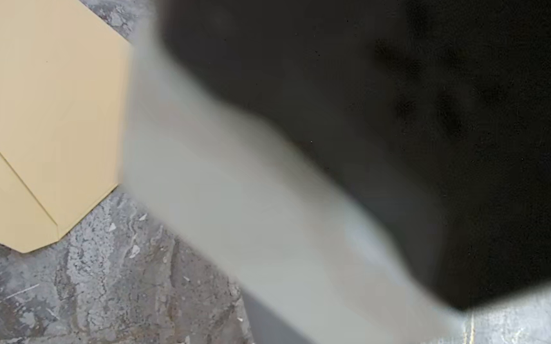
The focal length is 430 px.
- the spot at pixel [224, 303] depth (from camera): 25.2 centimetres.
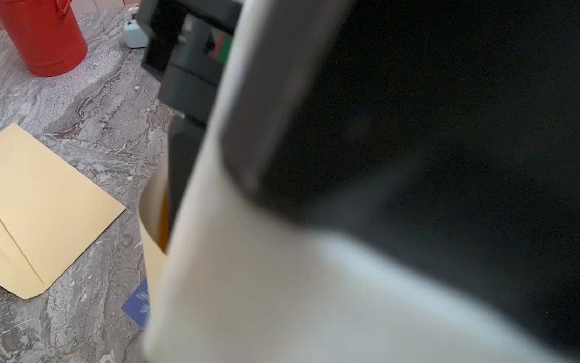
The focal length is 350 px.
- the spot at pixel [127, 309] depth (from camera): 27.1 centimetres.
